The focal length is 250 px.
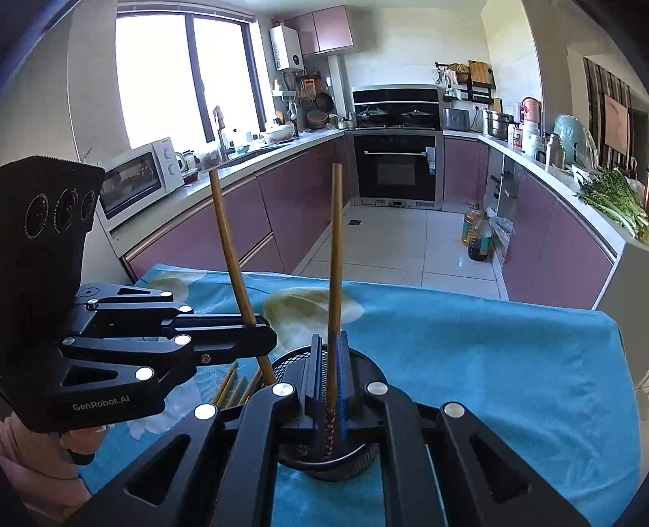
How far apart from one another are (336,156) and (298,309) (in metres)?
2.013

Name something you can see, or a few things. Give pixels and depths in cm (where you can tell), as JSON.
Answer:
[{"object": "blue flowered cloth", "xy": [486, 365], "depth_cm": 21.6}, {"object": "mesh cup", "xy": [289, 358]}]

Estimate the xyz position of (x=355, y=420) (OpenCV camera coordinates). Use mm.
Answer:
(9, 44, 69)

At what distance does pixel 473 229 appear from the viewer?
1.446 m

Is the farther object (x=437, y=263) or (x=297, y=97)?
(x=297, y=97)

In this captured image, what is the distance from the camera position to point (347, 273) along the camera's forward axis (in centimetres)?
158.5

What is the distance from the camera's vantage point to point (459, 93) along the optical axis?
165.6 centimetres

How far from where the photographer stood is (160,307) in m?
0.117

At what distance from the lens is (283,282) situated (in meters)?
0.362

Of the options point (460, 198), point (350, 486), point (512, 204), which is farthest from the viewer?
point (460, 198)

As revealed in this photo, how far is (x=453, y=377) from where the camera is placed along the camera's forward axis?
21.8 centimetres

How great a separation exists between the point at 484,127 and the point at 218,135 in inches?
84.87

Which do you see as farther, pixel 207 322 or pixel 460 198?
pixel 460 198

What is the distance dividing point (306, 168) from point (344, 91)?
1469 mm

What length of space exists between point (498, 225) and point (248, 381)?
1.610 metres

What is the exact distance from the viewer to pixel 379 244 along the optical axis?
1.803m

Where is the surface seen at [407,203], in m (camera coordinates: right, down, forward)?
(0.777, -0.734, 2.216)

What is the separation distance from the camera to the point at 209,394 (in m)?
0.244
